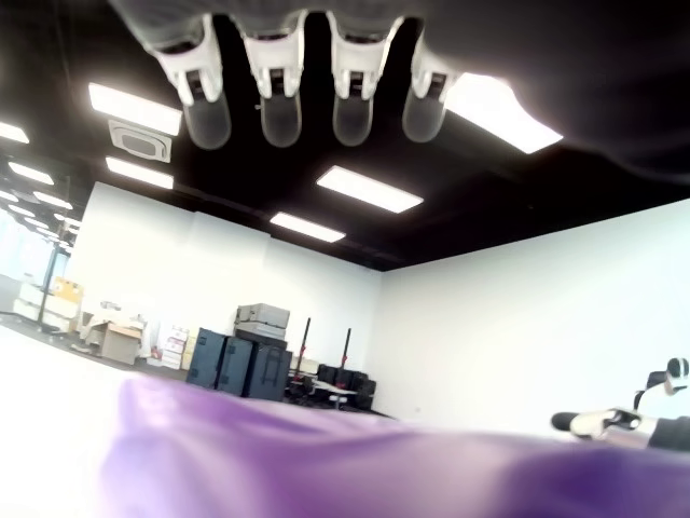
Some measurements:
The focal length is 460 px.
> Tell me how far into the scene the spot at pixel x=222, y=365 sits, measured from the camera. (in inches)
180.7 in
